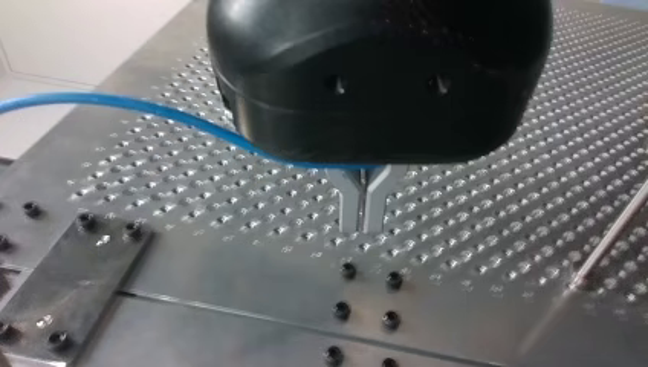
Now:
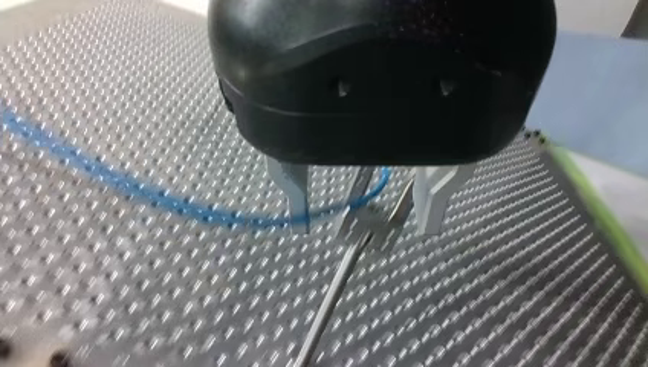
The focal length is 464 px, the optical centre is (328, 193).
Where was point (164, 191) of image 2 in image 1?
hidden
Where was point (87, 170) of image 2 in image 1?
hidden
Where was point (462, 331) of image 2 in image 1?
out of view
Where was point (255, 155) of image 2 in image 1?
hidden
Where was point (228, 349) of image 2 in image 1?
[512, 269]
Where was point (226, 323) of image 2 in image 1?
[501, 247]
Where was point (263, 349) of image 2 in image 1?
[541, 268]
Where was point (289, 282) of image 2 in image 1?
[538, 208]
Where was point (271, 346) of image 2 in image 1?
[546, 265]
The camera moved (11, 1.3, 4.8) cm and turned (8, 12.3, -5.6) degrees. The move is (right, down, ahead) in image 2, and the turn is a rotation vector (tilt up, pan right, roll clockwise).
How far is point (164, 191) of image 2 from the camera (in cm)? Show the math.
Match in image 1: hidden, so can't triangulate
Depth ~ 38.3 cm
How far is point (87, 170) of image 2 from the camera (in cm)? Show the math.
Match in image 1: hidden, so can't triangulate
Depth ~ 37.3 cm
